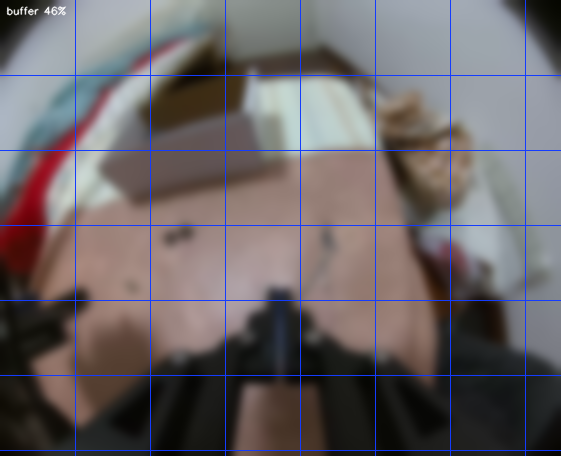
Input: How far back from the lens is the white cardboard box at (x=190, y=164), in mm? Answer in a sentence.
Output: The white cardboard box at (x=190, y=164) appears at a camera distance of 191 mm.
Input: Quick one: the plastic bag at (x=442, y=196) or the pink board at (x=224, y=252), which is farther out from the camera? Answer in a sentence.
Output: Between the pink board at (x=224, y=252) and the plastic bag at (x=442, y=196), the more distant from the lens is the plastic bag.
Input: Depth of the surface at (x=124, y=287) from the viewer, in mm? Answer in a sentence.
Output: The surface at (x=124, y=287) lies at roughly 172 mm from the camera.
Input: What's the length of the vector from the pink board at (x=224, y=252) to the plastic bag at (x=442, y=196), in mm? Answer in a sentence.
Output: The estimated distance from the plastic bag at (x=442, y=196) to the pink board at (x=224, y=252) is 535 mm.
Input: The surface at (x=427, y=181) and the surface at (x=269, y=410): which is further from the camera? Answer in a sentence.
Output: Ranking the surface at (x=427, y=181) and the surface at (x=269, y=410) by depth, the farther comes out as the surface at (x=427, y=181).
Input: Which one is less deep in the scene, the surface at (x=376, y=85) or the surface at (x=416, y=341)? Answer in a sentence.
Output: For the surface at (x=376, y=85) versus the surface at (x=416, y=341), closer to the camera is the surface at (x=416, y=341).
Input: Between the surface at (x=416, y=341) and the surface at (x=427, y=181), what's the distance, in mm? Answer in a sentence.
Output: The straight-line distance between the surface at (x=416, y=341) and the surface at (x=427, y=181) is 452 mm.
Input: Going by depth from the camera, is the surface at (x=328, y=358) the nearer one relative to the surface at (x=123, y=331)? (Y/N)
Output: Y
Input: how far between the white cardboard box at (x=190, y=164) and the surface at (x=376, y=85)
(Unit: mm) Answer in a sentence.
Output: The distance from the white cardboard box at (x=190, y=164) to the surface at (x=376, y=85) is 1334 mm.
